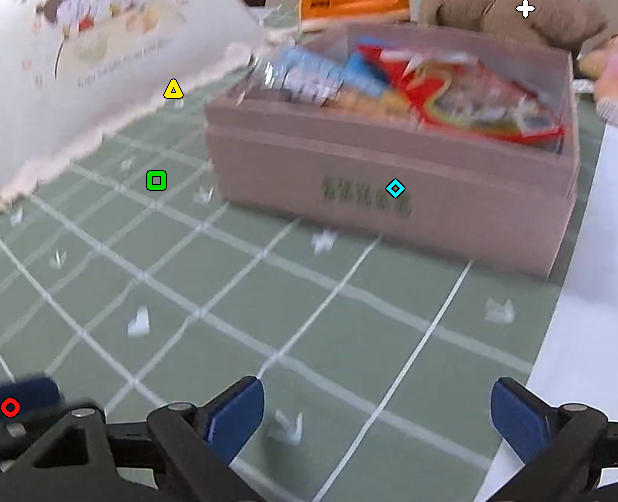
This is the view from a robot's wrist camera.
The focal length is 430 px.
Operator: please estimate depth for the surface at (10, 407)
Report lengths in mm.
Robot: around 151 millimetres
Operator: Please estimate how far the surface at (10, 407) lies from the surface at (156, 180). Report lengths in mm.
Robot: around 201 millimetres
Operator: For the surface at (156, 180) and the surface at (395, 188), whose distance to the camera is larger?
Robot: the surface at (156, 180)
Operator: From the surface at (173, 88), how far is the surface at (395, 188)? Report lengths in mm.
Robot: around 338 millimetres
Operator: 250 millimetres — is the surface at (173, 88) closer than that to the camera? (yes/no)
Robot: no
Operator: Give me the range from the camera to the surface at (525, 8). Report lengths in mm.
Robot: around 374 millimetres
